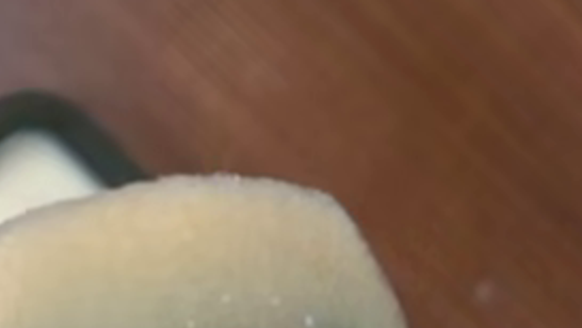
1. depth from camera for point x=333, y=156
(A) 5.5 inches
(B) 13.1 inches
(C) 20.1 inches
(D) 8.5 inches
B
2. Can you see whether point x=521, y=186 or point x=143, y=35 is farther from the camera?
(A) point x=143, y=35
(B) point x=521, y=186
B
3. Distance from point x=273, y=11 to point x=333, y=156?
(A) 2.9 inches
(B) 1.8 inches
A
4. Going by depth from the camera, is point x=369, y=239 the nearer one relative to point x=506, y=13?
(A) No
(B) Yes
B
